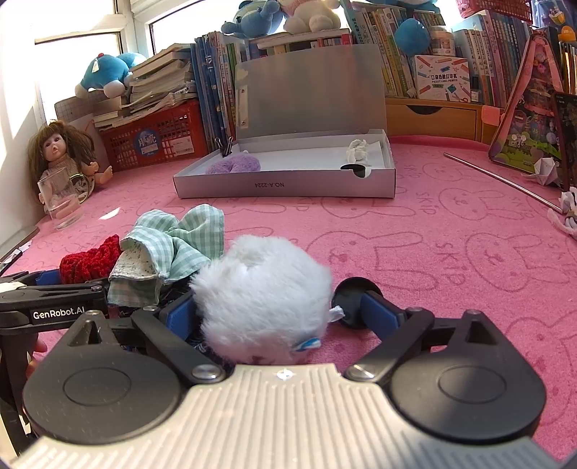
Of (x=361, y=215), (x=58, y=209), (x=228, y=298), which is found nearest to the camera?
(x=228, y=298)

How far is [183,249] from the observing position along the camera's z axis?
0.495ft

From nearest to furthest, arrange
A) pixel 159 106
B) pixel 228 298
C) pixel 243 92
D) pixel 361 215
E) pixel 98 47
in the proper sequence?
pixel 228 298, pixel 361 215, pixel 159 106, pixel 243 92, pixel 98 47

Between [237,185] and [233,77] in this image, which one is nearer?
[237,185]

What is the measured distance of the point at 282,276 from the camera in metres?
0.121

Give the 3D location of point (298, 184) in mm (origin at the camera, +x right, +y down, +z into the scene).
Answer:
(14, -52, 308)

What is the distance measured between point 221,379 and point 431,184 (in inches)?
13.20

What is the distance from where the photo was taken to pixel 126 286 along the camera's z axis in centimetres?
13.4

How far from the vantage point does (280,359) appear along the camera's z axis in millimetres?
104

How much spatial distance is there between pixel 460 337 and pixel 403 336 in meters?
0.019

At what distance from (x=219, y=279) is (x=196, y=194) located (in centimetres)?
26.8

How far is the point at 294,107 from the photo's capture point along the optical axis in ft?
1.661

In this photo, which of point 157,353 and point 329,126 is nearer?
point 157,353

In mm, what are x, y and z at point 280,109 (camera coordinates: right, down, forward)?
(-12, -248, 516)

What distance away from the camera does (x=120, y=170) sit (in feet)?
2.321

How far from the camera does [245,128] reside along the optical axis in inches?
21.40

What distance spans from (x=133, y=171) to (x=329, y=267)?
64.9 cm

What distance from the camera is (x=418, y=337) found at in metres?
0.071

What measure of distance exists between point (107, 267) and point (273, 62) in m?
0.510

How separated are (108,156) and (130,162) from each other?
10.4 cm

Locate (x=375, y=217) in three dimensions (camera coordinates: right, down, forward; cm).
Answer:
(8.9, -1.3, 25.7)

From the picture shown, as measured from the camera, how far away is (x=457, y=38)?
364 mm

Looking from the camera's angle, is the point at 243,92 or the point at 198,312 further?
the point at 243,92
